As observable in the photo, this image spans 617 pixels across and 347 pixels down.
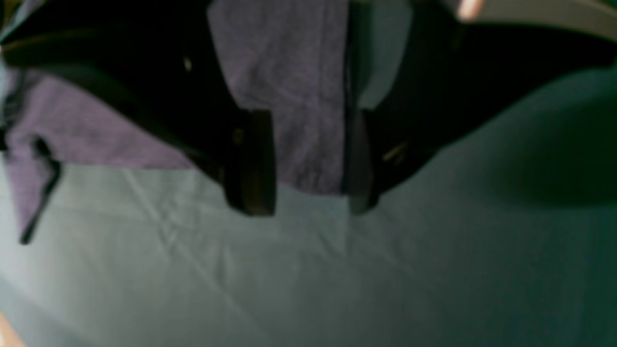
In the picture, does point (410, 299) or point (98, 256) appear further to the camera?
point (98, 256)

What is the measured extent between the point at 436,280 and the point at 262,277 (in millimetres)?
116

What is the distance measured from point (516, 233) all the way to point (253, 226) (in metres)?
0.16

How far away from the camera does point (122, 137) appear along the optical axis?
0.28m

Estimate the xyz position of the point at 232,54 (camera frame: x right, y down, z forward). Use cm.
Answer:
(-6.3, -9.7, 21.0)

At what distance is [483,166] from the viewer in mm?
133

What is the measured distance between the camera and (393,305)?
0.15m

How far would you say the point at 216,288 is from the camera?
205mm

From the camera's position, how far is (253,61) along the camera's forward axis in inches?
7.89

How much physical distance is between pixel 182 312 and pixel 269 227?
0.11m

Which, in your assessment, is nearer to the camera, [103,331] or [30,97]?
[103,331]

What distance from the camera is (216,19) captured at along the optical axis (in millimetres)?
218

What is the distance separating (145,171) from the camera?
0.830 feet

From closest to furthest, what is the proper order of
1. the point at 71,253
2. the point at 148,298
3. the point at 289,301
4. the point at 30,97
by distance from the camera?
1. the point at 289,301
2. the point at 148,298
3. the point at 71,253
4. the point at 30,97

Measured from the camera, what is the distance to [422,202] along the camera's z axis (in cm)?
14.4

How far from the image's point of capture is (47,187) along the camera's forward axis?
34.0 cm

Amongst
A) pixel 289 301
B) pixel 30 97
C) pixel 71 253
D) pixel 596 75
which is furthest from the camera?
pixel 30 97

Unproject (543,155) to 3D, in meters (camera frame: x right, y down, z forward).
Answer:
(0.111, -0.008, 0.123)

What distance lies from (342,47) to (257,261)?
0.17 metres

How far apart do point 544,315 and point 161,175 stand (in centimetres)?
28.6

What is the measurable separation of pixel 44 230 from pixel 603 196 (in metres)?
0.53

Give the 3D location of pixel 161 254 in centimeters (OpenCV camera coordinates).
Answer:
(-13.3, 7.4, 23.4)
